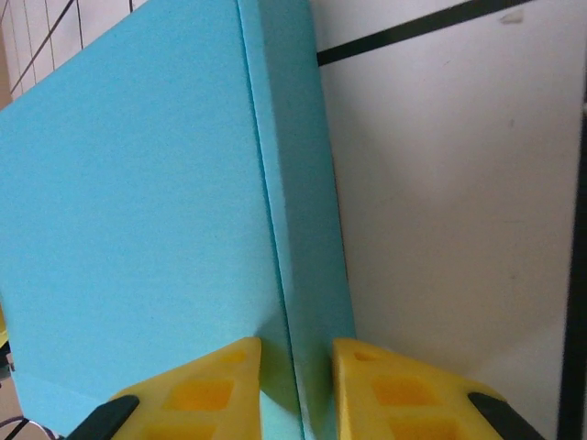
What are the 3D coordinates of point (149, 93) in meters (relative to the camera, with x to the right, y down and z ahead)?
(-0.042, -0.038, 0.105)

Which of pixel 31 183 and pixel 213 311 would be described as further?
pixel 31 183

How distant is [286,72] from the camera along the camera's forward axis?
0.09 m

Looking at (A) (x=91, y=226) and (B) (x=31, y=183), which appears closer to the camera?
(A) (x=91, y=226)

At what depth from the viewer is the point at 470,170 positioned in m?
0.08

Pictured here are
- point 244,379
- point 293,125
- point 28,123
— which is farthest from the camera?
point 28,123

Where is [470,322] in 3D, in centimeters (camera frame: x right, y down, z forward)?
(4.0, 2.2, 8.1)

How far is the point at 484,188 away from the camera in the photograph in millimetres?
75

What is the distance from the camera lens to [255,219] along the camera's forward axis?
89 mm

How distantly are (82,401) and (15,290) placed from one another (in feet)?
0.25

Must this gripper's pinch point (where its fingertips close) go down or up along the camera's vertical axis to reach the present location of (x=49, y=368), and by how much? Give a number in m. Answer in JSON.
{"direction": "down", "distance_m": 0.038}

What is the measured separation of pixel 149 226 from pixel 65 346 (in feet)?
0.31

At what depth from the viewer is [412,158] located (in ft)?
0.28

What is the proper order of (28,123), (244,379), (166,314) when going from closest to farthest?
(244,379) < (166,314) < (28,123)

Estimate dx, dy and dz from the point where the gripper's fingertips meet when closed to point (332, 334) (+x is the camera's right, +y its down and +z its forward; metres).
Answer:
(0.008, -0.005, 0.003)

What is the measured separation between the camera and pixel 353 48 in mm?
94

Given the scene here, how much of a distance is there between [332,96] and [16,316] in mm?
204

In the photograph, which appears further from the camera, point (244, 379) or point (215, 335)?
point (215, 335)

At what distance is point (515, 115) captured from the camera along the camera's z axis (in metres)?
0.07

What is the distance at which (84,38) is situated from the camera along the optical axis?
257mm

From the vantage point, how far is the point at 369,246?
9.9 cm

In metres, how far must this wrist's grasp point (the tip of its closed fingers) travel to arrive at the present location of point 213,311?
0.03

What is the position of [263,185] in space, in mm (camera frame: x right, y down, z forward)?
(-7, -9, 86)

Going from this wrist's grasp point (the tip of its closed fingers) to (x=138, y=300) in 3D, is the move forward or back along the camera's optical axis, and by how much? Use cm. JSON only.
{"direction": "forward", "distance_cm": 3.1}

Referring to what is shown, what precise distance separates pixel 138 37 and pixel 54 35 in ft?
0.97

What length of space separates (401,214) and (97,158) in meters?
0.10

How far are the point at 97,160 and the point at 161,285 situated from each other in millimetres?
51
